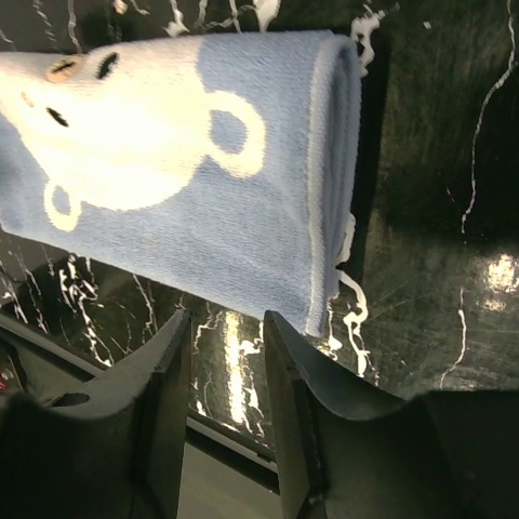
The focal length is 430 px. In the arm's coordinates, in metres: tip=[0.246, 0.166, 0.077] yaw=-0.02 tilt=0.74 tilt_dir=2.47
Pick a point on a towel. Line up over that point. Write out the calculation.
Towel: pixel (188, 161)
Where the gripper would land: (287, 273)
Error right in the image ≈ -0.051 m
Error up in the image ≈ 0.042 m
Image right, in the arm's axes = (cos(yaw), sin(yaw)) = (cos(-0.02), sin(-0.02)) = (1.000, -0.020)
Image up, in the arm's axes = (-sin(yaw), cos(yaw)) = (0.020, 1.000)
Move = error right * image right + error up * image up = -0.051 * (1.000, -0.020) + 0.042 * (0.020, 1.000) = (-0.050, 0.043) m
Goal = tip + move = (0.246, 0.166) + (-0.050, 0.043) = (0.196, 0.209) m
Length of the move = sqrt((-0.050)^2 + 0.043^2) = 0.066 m
Lined up before the move (within 0.02 m)? 0.066 >= 0.02, so no
